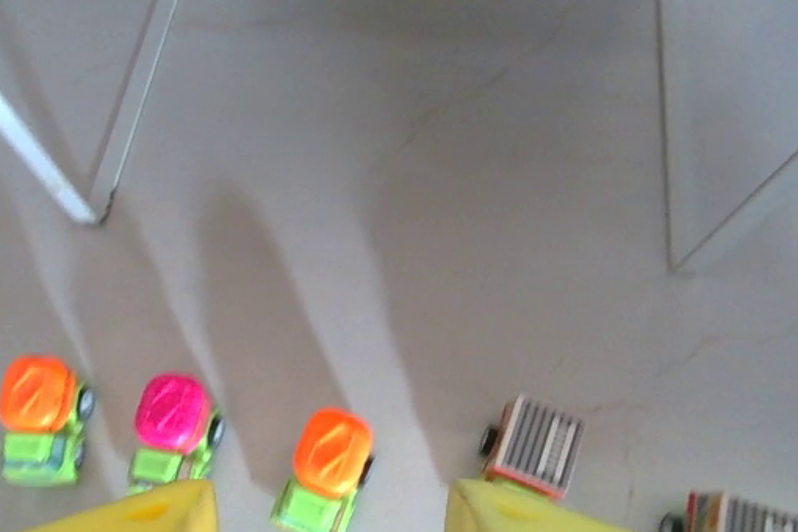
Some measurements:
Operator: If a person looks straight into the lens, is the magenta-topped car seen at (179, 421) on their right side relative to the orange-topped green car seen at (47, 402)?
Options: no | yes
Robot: no
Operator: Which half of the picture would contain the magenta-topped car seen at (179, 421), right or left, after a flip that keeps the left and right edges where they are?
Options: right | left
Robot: left
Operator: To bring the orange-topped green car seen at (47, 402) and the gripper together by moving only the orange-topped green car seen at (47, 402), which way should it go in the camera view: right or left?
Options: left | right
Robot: right
